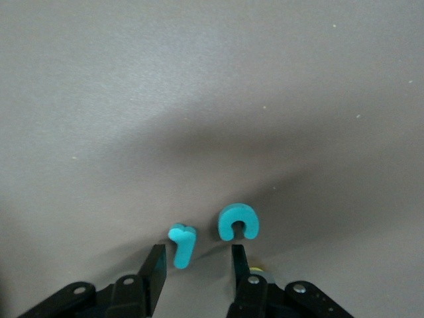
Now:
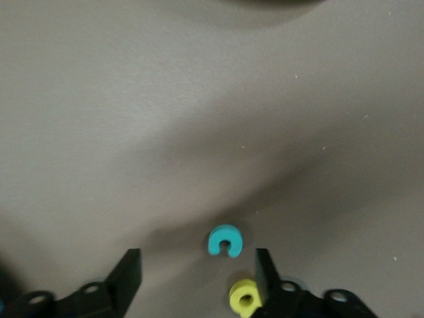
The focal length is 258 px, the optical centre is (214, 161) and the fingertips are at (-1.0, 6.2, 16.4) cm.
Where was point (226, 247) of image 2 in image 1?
[241, 229]
